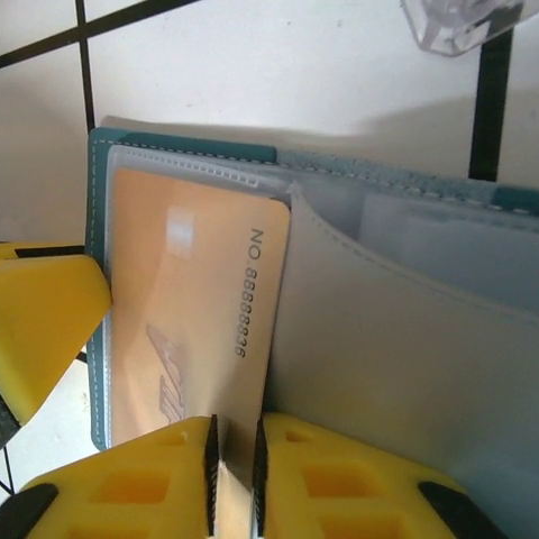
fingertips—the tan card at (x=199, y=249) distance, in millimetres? 40 mm
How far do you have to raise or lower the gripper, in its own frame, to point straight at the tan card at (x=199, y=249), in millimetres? up 36 mm
